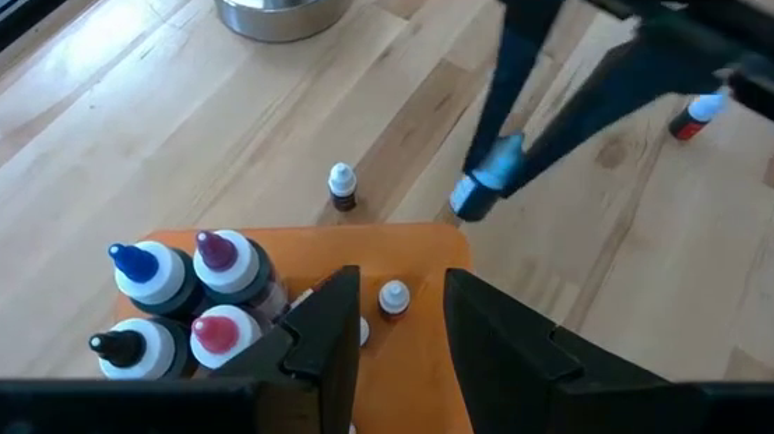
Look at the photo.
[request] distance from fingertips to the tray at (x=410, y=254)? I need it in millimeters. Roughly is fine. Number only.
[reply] 203
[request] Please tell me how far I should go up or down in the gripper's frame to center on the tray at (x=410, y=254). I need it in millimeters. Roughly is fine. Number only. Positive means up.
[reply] -79
